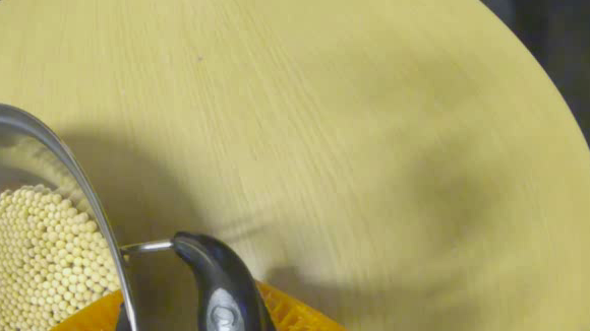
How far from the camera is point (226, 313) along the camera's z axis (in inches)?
3.76

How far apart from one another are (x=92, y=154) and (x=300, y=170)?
0.144 meters

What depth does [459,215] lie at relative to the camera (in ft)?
0.598

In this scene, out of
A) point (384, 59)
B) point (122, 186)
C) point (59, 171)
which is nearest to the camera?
point (59, 171)

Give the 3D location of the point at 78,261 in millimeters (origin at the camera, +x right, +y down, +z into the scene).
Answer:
(-122, 67, 152)

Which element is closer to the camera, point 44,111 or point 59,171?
point 59,171

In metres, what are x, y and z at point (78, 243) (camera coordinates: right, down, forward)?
(-0.124, 0.055, 0.156)

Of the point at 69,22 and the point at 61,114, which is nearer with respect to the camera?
the point at 61,114

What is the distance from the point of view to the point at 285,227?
18.0 cm

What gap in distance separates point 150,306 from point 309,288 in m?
0.091

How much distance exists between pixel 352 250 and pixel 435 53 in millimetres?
174

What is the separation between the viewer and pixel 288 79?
21.5cm

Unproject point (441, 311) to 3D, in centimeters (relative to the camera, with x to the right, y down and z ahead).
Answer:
(9.4, 9.3, 16.2)

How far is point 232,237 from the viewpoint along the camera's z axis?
0.177 metres

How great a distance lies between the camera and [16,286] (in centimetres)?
14.3

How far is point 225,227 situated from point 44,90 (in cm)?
21.7

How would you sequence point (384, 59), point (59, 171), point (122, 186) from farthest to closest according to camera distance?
point (384, 59), point (122, 186), point (59, 171)

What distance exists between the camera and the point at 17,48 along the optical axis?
0.246 meters

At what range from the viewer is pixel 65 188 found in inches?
6.44

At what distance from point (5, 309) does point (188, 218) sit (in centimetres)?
15.4

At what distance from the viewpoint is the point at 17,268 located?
0.148 metres

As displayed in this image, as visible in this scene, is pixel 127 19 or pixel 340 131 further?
pixel 127 19

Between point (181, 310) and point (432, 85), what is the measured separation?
0.229 metres
